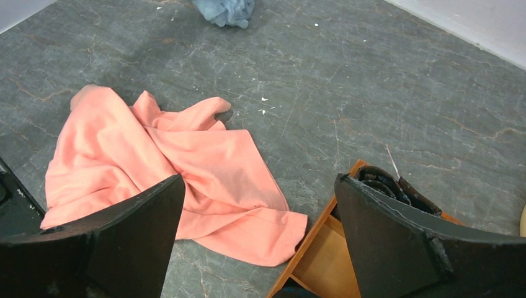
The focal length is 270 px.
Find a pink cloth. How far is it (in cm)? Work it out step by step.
Position in the image: (155, 161)
Edge pixels: (55, 150), (279, 188)
Size in pixels = sqrt((279 - 55)**2 + (188 - 150)**2) = 227 px
Actual size ~ 31.6 cm
Depth = focal length * actual size / size in pixels = 270 * 31.6 / 227 = 37.6 cm
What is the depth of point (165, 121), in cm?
42.3
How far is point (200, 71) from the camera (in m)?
0.481
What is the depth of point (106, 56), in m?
0.499
